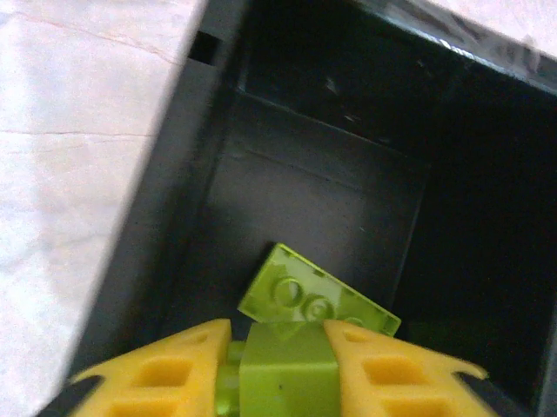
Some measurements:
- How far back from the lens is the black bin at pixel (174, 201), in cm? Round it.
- About 7 cm.
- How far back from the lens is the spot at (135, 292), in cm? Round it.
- About 7 cm.
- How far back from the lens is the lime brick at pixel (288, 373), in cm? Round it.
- About 6 cm.
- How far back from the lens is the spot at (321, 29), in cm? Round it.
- About 10 cm.
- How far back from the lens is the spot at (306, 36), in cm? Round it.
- About 11 cm.
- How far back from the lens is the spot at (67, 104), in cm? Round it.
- About 15 cm.
